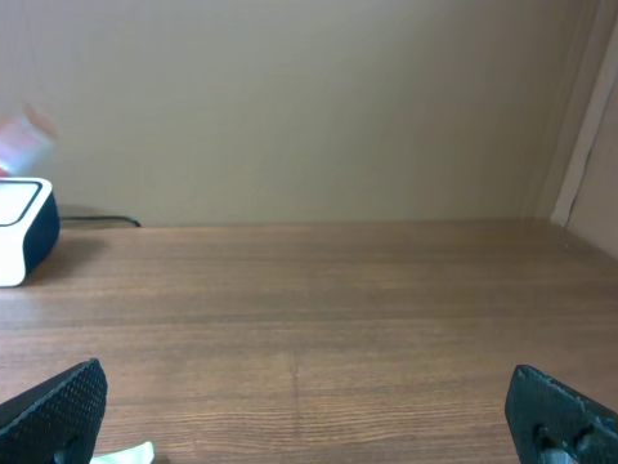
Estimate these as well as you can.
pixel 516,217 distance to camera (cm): 72.4
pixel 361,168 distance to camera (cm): 64.0
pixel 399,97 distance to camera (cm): 60.2
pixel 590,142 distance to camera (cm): 66.1
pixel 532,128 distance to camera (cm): 65.6
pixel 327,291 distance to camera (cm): 48.5
